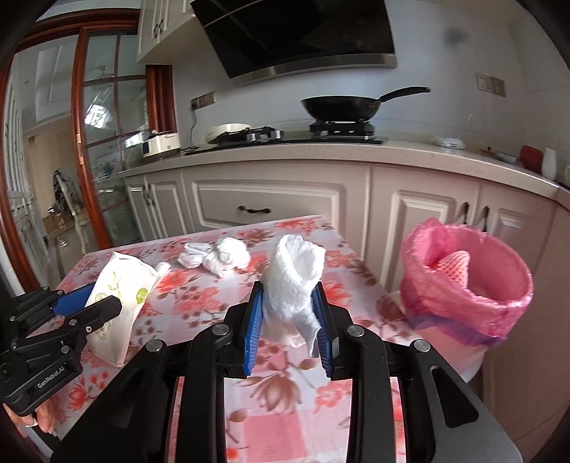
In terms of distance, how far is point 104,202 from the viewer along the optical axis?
1.23 m

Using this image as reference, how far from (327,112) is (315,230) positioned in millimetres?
443

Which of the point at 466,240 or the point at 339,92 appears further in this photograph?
the point at 339,92

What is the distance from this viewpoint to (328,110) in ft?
2.16

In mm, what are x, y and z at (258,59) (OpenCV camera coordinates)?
(-145, -911, 862)

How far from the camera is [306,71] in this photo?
90.0cm

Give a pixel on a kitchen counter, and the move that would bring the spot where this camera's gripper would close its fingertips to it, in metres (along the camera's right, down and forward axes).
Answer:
(320, 150), offset (0.084, -0.249, 0.384)

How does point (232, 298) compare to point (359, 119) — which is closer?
point (232, 298)

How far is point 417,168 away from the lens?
0.43m

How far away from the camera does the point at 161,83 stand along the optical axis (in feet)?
4.24

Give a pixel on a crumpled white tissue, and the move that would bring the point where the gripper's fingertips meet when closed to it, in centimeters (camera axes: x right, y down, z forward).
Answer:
(293, 281), offset (0.2, -1.6, -3.3)

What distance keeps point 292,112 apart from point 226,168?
2.016 ft

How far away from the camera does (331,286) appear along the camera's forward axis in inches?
13.75

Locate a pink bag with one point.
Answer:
(467, 285)

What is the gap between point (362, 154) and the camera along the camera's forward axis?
1.536 ft

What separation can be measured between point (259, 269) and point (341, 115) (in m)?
0.59

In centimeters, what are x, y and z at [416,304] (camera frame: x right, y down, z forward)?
(18.1, 9.6, 25.6)

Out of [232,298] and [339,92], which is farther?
[339,92]

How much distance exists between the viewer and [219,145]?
87.7cm

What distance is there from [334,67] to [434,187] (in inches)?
31.79

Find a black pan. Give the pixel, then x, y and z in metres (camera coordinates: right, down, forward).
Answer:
(341,106), at (0.184, -0.429, 0.626)
